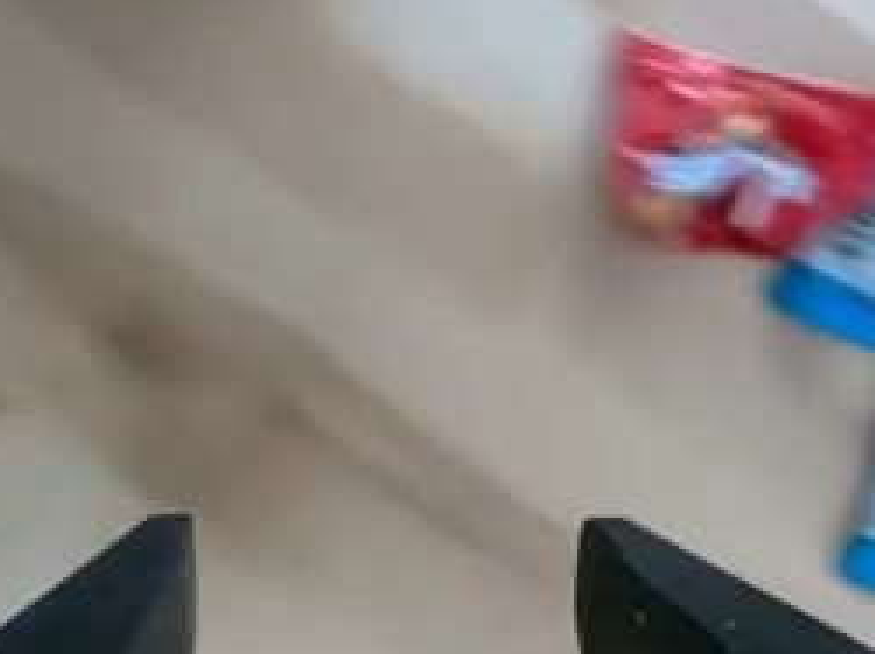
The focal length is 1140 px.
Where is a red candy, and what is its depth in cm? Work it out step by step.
Position in the image: (754, 148)
Endpoints: (619, 131), (873, 195)
Apparent span = √((873 - 619)² + (195 - 131)²) = 262 px
True span ≈ 6.9 cm
Distance = focal length · true span / apparent span = 1140 · 6.9 / 262 = 30.0 cm
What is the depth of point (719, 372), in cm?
30.6
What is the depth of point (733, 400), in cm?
30.5
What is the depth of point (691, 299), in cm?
30.7
